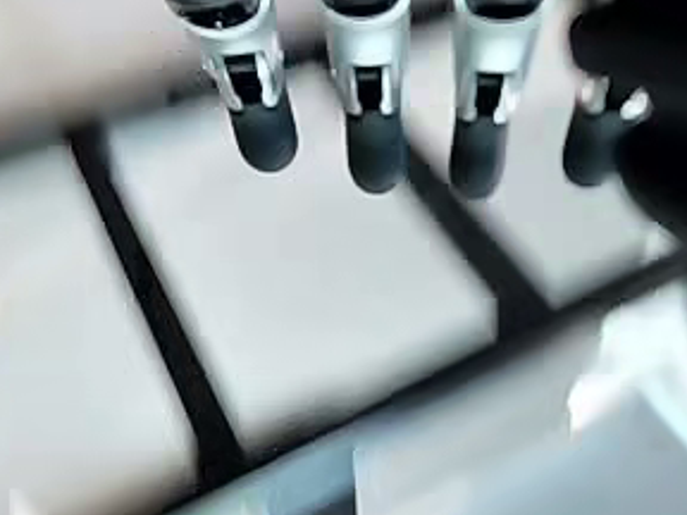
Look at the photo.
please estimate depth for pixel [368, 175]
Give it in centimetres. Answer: 23.3cm.
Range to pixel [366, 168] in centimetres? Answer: 23.0cm.
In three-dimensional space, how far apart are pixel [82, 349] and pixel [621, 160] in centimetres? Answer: 36.7cm.
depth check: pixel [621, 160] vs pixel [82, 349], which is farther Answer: Pixel [82, 349].
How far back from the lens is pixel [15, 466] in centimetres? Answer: 35.0cm.
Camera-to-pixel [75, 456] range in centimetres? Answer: 34.7cm.
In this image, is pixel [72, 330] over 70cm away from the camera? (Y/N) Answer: N.
